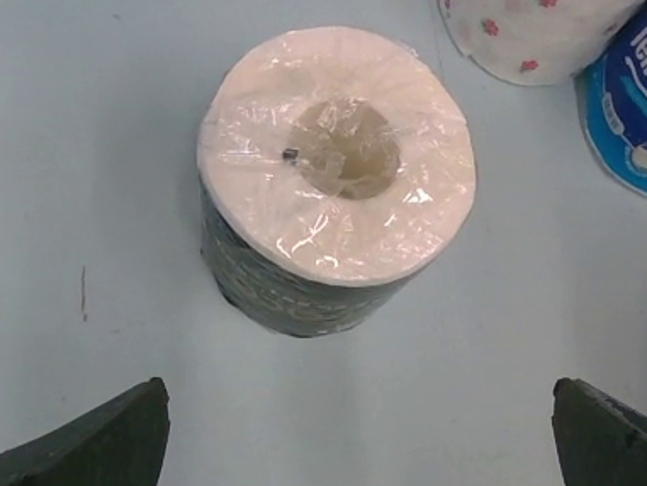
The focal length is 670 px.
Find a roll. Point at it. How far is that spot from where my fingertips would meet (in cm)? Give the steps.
Where the fingertips would meet: pixel (357, 391), depth ≈ 14.9 cm
Roll: pixel (335, 150), depth ≈ 23.3 cm
Ahead = object depth - fingertip depth = 23.3 - 14.9 = 8.4 cm
Right of the fingertips ≈ -0.9 cm
Down from the fingertips ≈ -7.5 cm
Straight-line distance = √(ahead² + right² + down²) = √(8.4² + (-0.9)² + (-7.5)²) = 11.3 cm
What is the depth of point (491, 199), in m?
0.360
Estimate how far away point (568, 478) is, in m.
0.140
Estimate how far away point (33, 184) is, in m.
0.303
